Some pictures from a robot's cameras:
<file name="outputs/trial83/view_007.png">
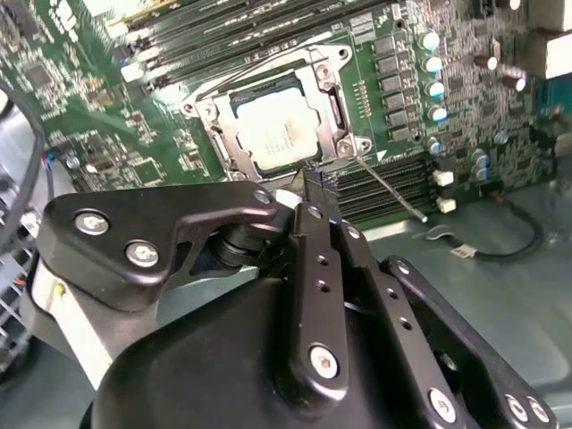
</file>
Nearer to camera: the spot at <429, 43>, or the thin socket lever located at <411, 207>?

the spot at <429, 43>

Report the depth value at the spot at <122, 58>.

around 19.3 centimetres

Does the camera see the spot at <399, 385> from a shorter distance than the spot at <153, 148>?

yes

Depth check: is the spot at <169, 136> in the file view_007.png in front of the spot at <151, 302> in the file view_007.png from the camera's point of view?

no

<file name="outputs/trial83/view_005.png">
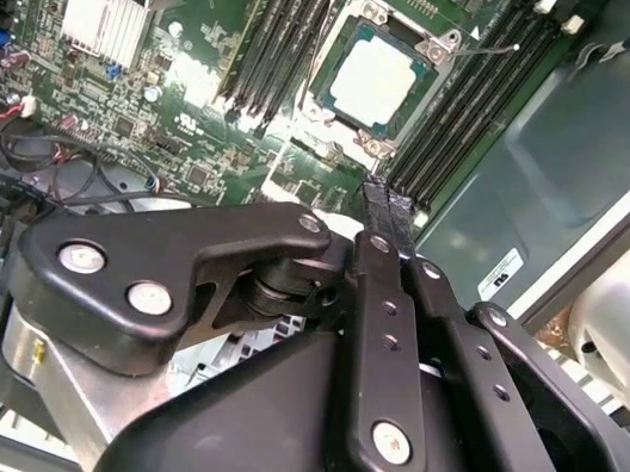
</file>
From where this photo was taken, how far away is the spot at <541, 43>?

around 27.7 centimetres

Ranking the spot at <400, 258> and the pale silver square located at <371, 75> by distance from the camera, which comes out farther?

the pale silver square located at <371, 75>

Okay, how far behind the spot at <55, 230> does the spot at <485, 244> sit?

around 19.1 centimetres

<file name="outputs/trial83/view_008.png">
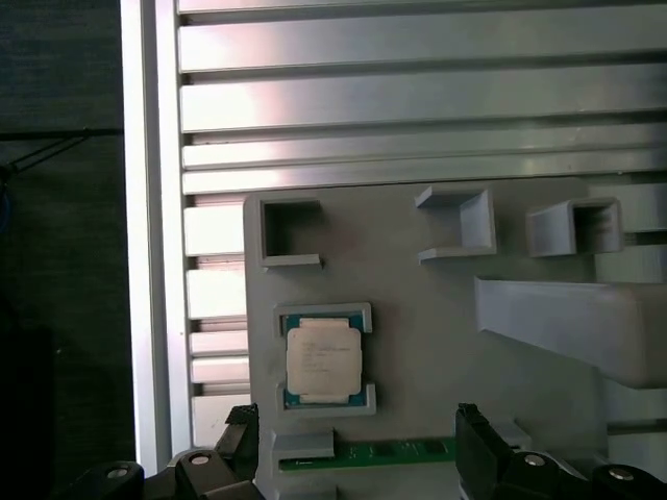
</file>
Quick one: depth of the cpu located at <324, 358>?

around 23.9 centimetres

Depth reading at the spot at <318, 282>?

around 25.6 centimetres

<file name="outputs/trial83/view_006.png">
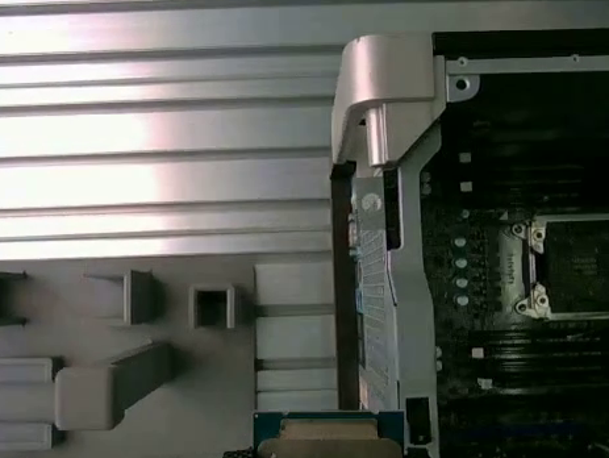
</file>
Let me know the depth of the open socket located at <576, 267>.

around 37.2 centimetres

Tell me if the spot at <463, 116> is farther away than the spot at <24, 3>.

no

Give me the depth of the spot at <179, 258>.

around 38.8 centimetres

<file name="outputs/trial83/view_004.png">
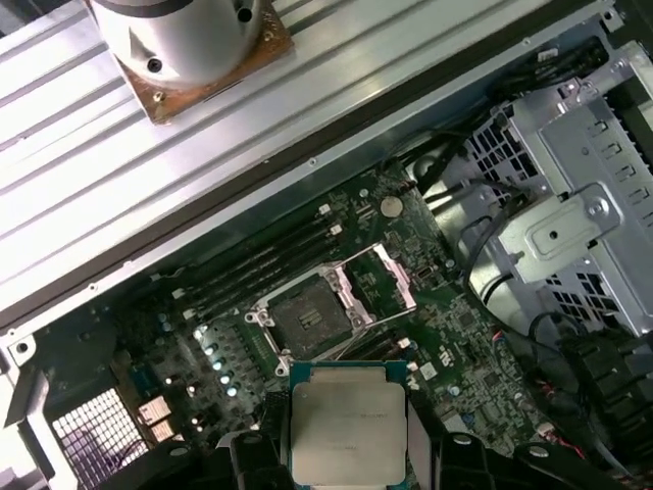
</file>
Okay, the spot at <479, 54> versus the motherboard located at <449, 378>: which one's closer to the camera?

the spot at <479, 54>

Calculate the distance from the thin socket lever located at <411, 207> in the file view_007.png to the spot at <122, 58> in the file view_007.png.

around 19.7 centimetres

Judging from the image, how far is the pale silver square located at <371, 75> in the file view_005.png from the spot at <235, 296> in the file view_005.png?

around 22.0 centimetres

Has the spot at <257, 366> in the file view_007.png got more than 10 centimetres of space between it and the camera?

no

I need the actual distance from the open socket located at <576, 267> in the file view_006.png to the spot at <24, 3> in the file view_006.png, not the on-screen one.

around 46.3 centimetres

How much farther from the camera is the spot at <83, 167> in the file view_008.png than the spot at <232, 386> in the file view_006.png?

75.2 centimetres

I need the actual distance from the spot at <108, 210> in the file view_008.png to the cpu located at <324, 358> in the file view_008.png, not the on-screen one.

around 108.6 centimetres

